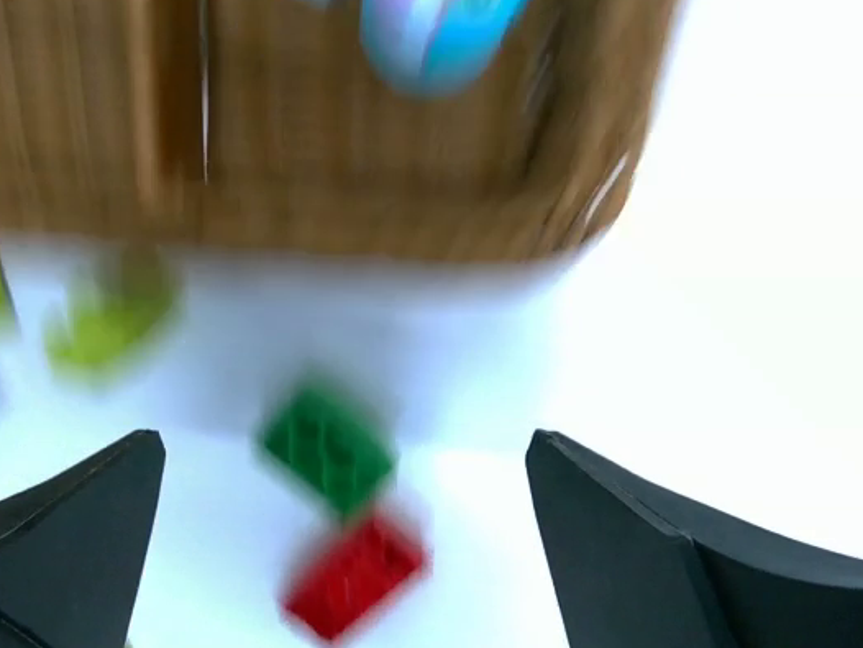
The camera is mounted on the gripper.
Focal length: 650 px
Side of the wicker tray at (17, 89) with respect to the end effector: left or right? left
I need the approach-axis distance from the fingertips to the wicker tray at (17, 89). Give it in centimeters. 13.9
